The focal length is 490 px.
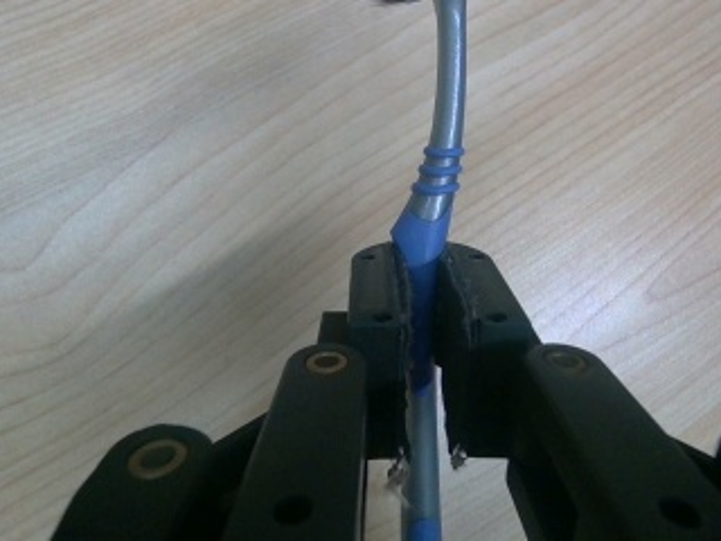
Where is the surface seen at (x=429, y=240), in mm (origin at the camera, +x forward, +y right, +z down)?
(99, 14, -6)

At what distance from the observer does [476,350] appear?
0.255 feet

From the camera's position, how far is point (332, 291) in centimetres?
15.8

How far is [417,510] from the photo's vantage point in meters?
0.100

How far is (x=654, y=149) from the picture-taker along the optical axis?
17.8 cm

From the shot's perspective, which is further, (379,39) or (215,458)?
(379,39)

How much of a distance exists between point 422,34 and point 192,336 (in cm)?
12.8

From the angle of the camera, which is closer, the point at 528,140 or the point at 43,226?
the point at 43,226

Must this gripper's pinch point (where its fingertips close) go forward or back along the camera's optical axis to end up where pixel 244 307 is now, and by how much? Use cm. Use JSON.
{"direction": "forward", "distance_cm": 4.2}

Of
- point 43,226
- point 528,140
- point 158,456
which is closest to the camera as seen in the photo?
point 158,456

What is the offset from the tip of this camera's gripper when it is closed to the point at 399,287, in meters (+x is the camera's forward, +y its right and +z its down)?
(-0.020, -0.005, -0.003)

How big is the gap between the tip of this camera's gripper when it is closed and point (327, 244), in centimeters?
5.5

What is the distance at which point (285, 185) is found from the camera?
6.26 inches

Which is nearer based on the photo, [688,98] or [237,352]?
[237,352]

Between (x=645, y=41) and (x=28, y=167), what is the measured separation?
0.219 meters

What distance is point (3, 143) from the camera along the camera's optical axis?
0.149 m

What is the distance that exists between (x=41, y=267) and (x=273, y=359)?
0.245 feet

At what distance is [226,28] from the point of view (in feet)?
0.528

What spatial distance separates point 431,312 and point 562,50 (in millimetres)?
130

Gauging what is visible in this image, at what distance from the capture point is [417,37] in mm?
170

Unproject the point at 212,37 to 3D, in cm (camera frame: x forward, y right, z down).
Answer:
(16.0, -4.8, -7.7)

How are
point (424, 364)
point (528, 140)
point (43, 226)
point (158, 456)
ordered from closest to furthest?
point (158, 456)
point (424, 364)
point (43, 226)
point (528, 140)

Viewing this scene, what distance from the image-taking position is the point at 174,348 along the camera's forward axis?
15.0cm

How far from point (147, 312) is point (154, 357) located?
0.55 inches

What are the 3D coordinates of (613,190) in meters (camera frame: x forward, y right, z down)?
(0.174, 0.092, -0.029)

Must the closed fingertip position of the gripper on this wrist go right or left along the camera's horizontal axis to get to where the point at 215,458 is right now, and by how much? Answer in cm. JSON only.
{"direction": "left", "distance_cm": 3.1}

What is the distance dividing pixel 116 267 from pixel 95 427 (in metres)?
0.048
